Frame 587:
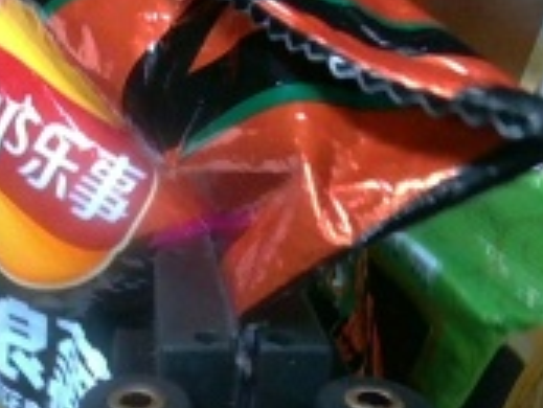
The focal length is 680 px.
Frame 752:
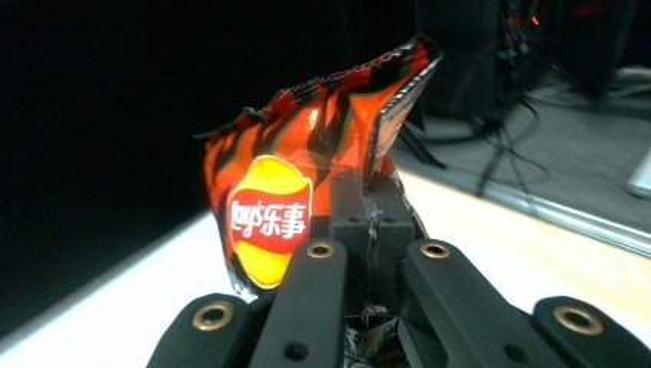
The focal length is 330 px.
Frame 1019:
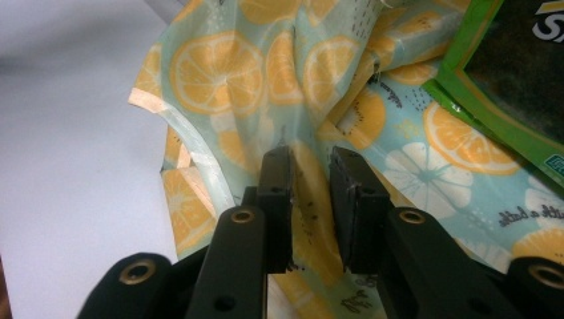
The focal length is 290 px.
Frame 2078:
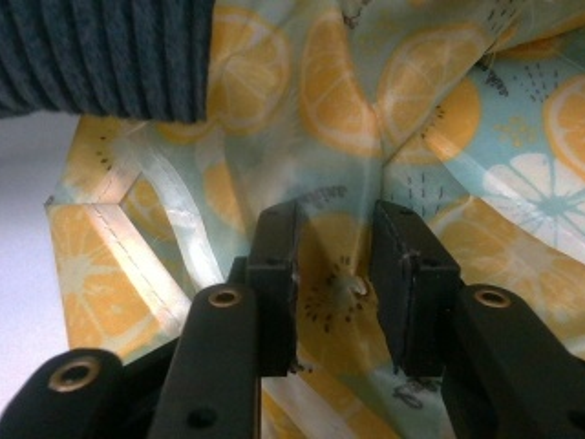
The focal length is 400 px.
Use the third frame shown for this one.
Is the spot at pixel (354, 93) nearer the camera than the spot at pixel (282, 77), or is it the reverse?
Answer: The spot at pixel (282, 77), by the look of it.
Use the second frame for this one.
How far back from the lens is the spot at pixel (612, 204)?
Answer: 102.6 cm or so.
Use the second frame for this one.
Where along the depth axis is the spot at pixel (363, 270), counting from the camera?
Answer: 8.6 cm or so.
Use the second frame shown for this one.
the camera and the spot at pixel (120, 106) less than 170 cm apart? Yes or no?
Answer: yes
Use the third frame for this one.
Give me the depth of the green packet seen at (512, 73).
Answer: About 11.6 cm.
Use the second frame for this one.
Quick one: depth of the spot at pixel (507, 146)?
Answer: I'd estimate 137.6 cm.
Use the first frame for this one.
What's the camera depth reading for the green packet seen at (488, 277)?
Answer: Somewhere near 13.6 cm.
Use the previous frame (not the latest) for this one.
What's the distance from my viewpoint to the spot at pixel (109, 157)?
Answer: It's about 18.1 cm away.
